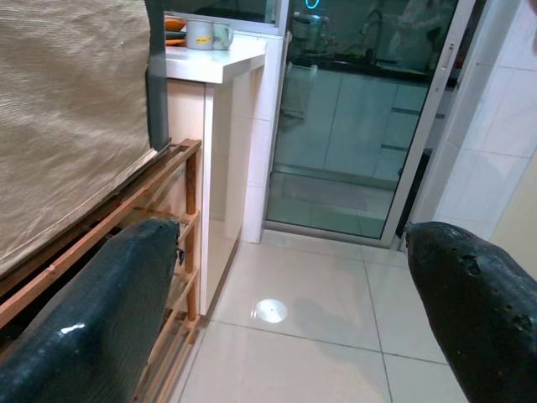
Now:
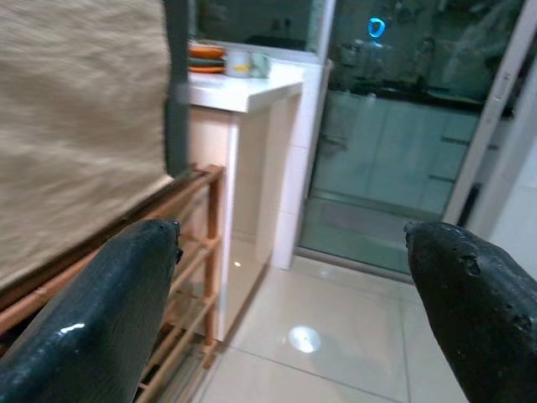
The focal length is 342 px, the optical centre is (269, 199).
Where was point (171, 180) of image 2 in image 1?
[155, 153]
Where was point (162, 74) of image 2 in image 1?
[144, 42]
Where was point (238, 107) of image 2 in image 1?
[213, 79]
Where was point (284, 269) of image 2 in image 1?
[254, 242]
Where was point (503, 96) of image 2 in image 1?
[448, 66]
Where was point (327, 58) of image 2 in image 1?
[287, 29]
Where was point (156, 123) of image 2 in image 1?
[140, 95]
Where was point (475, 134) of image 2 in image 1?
[425, 103]
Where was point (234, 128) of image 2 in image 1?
[209, 100]
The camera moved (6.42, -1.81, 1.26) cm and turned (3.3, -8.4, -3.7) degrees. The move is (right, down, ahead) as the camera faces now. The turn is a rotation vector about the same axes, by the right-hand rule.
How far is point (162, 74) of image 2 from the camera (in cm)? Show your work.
Match in image 1: (144, 42)
Lens distortion: small
Without the rotation = (144, 42) rotated by (-3.3, 8.4, 3.7) degrees = (210, 65)
Parallax in x = 210 - 162 = 48 px
Pixels from centre = 210 - 269 = -59 px
Depth = (focal length * move right - pixels from centre * move ahead) / parallax = (342 * 6.42 - (-59) * 1.26) / 48 = (2195.64 - (-74.34)) / 48 = 2269.98 / 48 = 47.3 cm
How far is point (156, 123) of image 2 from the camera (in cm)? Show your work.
Match in image 1: (140, 95)
Lens distortion: small
Without the rotation = (140, 95) rotated by (-3.3, 8.4, 3.7) degrees = (202, 114)
Parallax in x = 202 - 156 = 46 px
Pixels from centre = 202 - 269 = -67 px
Depth = (focal length * move right - pixels from centre * move ahead) / parallax = (342 * 6.42 - (-67) * 1.26) / 46 = (2195.64 - (-84.42)) / 46 = 2280.06 / 46 = 49.6 cm
